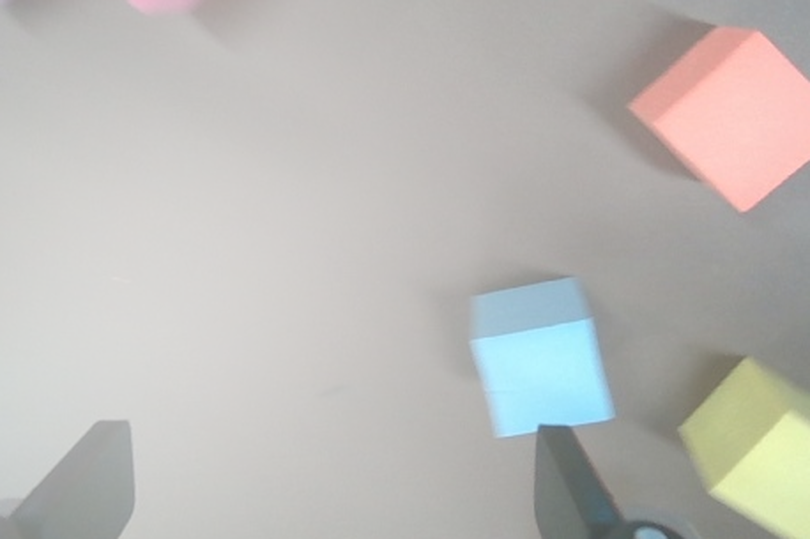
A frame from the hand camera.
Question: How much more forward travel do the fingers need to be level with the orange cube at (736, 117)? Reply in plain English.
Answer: 154 mm or so.

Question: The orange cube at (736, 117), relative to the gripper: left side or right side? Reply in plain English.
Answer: Looks like right.

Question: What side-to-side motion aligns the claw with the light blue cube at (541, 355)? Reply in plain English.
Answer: My estimate is 95 mm to the right.

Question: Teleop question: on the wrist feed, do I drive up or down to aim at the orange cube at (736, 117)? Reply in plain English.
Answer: The gripper should go up.

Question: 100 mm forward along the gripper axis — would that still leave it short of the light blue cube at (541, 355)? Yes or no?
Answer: yes

